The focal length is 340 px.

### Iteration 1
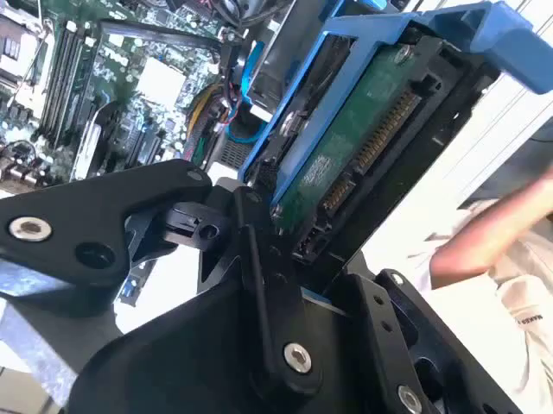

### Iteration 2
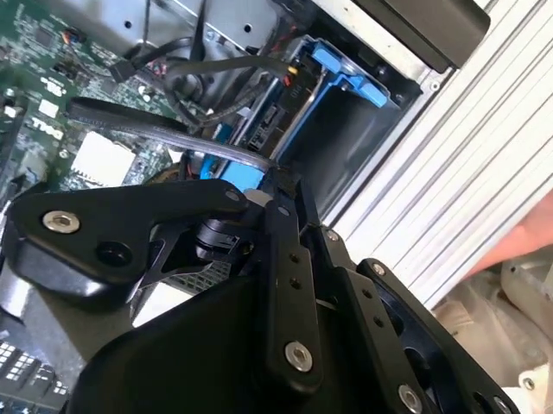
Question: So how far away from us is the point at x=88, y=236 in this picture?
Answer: 68 mm

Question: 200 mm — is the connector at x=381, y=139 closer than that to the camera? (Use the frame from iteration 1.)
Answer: yes

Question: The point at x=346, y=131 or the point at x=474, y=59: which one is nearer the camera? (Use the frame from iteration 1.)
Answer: the point at x=474, y=59


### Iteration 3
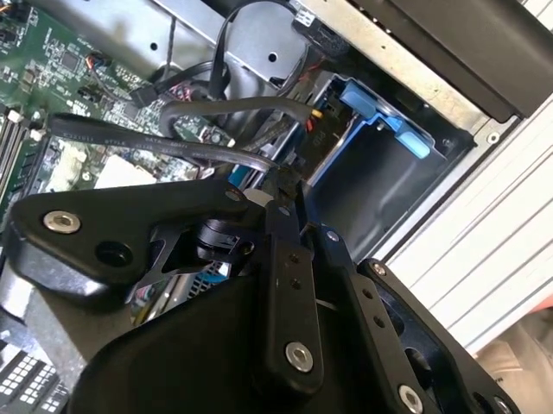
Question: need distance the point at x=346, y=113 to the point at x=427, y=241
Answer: 244 mm


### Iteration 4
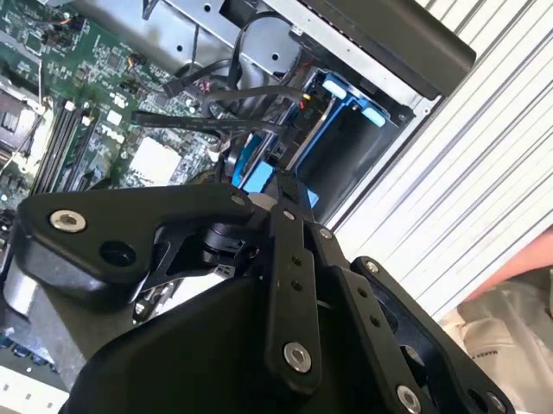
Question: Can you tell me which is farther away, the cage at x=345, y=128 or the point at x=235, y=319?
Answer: the cage at x=345, y=128

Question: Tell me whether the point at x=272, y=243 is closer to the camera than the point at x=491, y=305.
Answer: yes

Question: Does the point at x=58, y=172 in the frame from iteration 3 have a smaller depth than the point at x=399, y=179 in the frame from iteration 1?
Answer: no

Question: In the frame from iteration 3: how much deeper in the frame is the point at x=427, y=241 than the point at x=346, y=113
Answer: 195 mm

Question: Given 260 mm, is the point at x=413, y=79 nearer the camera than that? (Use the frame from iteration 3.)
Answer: yes

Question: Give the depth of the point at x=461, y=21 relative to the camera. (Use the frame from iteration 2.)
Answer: 167 mm

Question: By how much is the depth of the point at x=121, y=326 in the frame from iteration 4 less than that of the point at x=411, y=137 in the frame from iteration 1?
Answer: 26 mm

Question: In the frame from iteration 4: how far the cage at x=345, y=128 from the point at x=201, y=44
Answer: 170 mm

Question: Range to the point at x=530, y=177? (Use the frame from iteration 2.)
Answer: 393 mm

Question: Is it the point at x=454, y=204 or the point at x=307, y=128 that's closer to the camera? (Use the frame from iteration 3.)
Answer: the point at x=307, y=128

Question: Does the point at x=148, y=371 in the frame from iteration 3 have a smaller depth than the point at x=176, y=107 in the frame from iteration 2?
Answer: yes

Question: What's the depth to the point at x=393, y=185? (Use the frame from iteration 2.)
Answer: 384 mm

